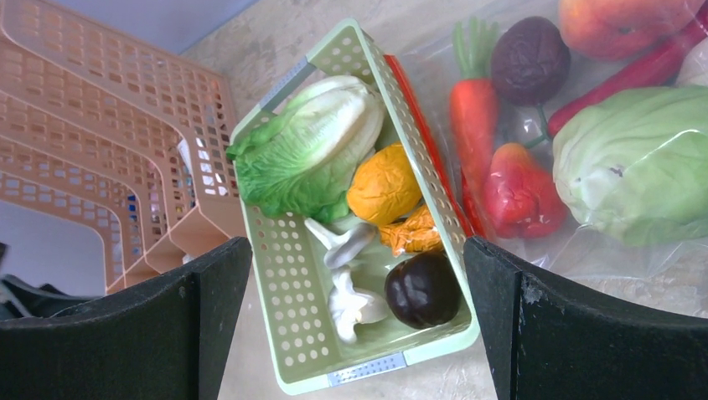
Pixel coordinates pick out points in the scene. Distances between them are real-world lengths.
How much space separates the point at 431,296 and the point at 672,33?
227mm

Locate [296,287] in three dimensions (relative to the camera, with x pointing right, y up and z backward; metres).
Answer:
(-0.062, -0.094, -0.389)

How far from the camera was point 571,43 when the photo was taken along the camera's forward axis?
243mm

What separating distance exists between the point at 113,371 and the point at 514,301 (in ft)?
0.32

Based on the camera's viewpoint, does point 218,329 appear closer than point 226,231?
Yes

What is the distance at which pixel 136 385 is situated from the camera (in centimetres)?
7.5

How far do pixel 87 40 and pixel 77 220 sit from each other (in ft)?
1.05

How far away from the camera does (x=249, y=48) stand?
581 millimetres

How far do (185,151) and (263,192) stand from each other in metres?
0.21

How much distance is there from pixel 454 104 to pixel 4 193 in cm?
67.9

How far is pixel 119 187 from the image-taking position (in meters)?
0.65

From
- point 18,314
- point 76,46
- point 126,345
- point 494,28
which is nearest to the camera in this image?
point 126,345

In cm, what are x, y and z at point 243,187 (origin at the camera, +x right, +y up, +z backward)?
(-11.8, 1.3, -38.9)

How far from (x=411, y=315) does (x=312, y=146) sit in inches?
6.91

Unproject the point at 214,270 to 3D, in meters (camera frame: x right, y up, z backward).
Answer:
(-0.044, -0.022, -0.113)

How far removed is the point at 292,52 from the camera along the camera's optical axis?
508 mm

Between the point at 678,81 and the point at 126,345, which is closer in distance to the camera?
the point at 126,345

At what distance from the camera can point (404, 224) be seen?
338 mm

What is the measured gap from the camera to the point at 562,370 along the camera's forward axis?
7.7cm

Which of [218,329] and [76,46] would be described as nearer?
[218,329]

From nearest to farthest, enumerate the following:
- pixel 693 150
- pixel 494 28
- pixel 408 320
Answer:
pixel 693 150 → pixel 408 320 → pixel 494 28

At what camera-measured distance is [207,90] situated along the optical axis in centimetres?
58.2

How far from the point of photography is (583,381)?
0.07m
